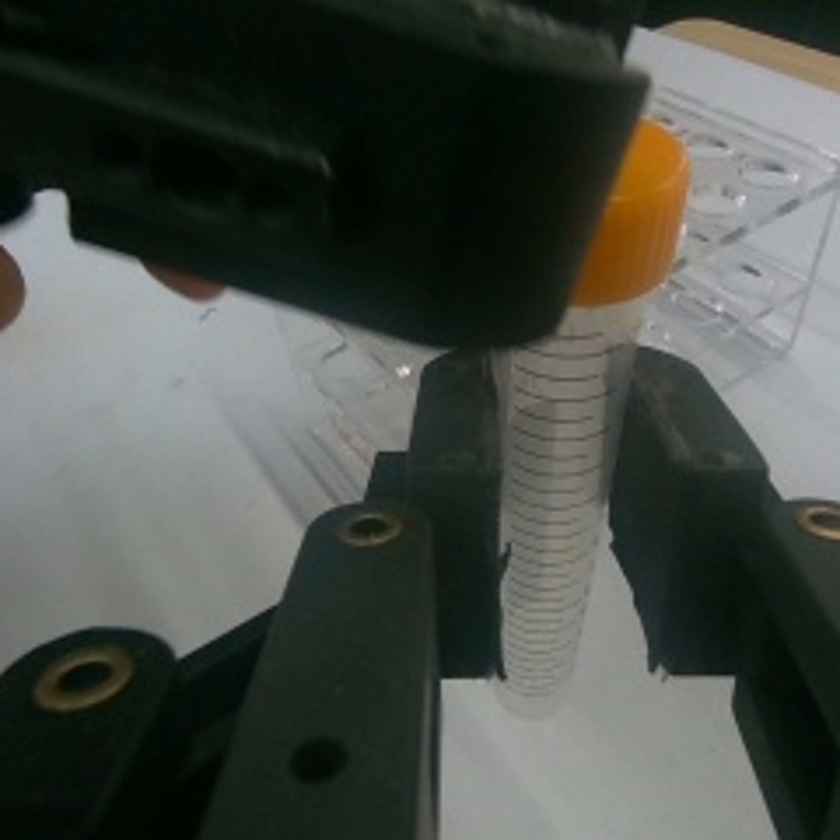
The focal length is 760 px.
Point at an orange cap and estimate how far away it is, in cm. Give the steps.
Location: (631, 253)
Edges: (612, 303), (675, 139)
Size in pixels = √((675 − 612)² + (303 − 139)²) = 176 px
Physical size ≈ 1.6 cm
Depth = focal length × physical size / size in pixels = 760 × 1.6 / 176 = 6.9 cm
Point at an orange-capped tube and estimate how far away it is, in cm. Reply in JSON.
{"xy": [565, 372], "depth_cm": 8.1}
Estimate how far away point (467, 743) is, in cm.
18.1
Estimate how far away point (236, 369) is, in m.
0.282
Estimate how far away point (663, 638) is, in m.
0.083
